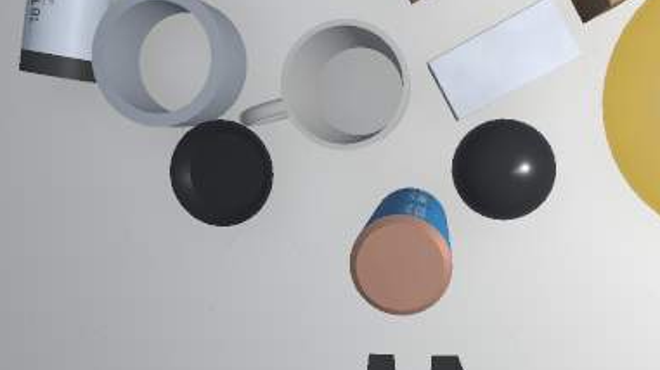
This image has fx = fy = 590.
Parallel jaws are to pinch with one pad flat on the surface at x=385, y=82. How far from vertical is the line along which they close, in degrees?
0

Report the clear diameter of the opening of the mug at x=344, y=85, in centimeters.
7

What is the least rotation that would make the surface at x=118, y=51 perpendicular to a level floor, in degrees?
0

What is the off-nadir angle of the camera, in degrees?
12

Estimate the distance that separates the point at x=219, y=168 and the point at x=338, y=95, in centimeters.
11

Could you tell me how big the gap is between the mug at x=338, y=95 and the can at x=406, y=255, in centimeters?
4

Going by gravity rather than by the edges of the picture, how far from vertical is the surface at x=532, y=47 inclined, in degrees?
90

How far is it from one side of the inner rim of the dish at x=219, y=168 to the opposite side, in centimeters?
8

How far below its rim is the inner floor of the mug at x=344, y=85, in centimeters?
7

